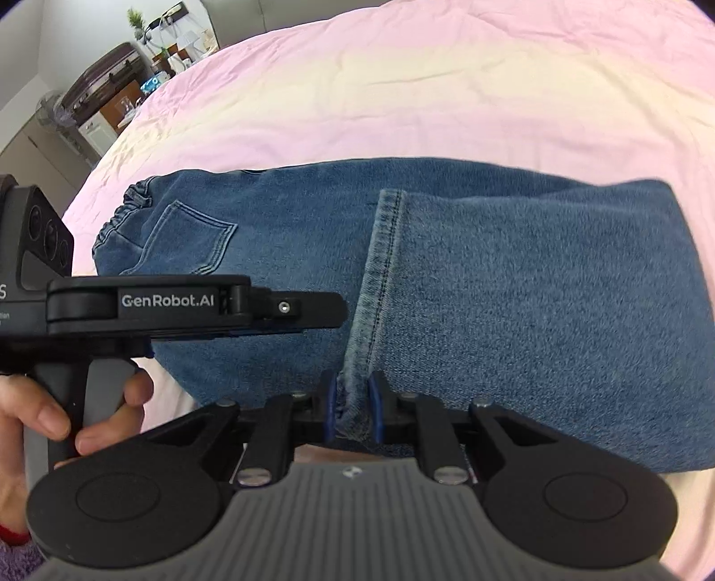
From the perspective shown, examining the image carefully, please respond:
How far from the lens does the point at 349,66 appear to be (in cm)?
46.9

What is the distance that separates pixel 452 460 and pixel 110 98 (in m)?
2.105

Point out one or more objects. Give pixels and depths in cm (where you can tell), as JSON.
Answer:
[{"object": "elastic waistband", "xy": [121, 215], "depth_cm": 38.6}, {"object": "back pocket", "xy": [187, 240]}, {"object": "pink bed sheet", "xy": [446, 89], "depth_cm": 36.2}, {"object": "hem", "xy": [379, 268]}]

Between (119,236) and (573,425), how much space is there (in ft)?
1.689

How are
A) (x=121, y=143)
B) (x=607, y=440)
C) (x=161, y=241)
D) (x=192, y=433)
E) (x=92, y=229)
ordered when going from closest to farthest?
(x=192, y=433), (x=607, y=440), (x=161, y=241), (x=92, y=229), (x=121, y=143)

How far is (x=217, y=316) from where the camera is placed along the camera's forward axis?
11.4cm

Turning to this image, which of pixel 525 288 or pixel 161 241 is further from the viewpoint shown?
pixel 161 241

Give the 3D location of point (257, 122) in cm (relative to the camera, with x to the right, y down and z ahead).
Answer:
(-15.5, -29.2, 47.5)

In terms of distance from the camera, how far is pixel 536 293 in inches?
6.40

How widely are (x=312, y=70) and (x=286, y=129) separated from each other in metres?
0.191

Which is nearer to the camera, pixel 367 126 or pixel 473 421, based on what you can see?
pixel 473 421

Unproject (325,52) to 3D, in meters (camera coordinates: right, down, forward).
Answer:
(-0.051, -0.493, 0.526)

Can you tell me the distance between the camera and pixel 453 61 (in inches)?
15.49

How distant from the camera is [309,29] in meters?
0.623

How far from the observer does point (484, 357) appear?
0.158 m

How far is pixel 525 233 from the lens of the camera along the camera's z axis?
178mm

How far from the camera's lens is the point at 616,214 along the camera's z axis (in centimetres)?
16.1

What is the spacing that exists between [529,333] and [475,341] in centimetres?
3.1
